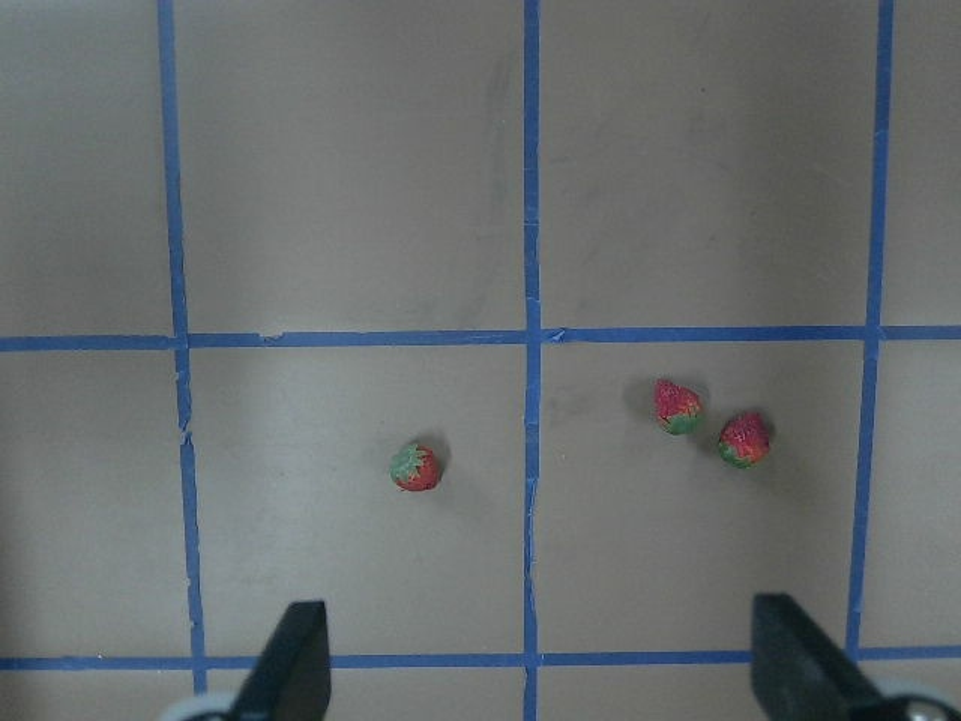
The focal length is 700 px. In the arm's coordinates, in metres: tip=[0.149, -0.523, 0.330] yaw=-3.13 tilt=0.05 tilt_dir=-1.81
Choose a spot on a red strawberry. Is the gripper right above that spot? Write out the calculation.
Red strawberry: pixel (745, 439)
Where the gripper would land: (499, 421)
Error right in the image ≈ 0.161 m
Error up in the image ≈ -0.012 m
Image right, in the arm's axes = (cos(yaw), sin(yaw)) = (cos(-3.13), sin(-3.13)) = (-1.000, -0.012)
Image up, in the arm's axes = (-sin(yaw), cos(yaw)) = (0.012, -1.000)
Move = error right · image right + error up · image up = 0.161 · (-1.000, -0.012) + (-0.012) · (0.012, -1.000) = (-0.161, 0.010) m
Goal = tip + move = (0.149, -0.523) + (-0.161, 0.010) = (-0.012, -0.513) m
Length of the move = √((-0.161)² + 0.010²) = 0.161 m
Lined up (within 0.02 m)? 0.161 ≥ 0.02, so no
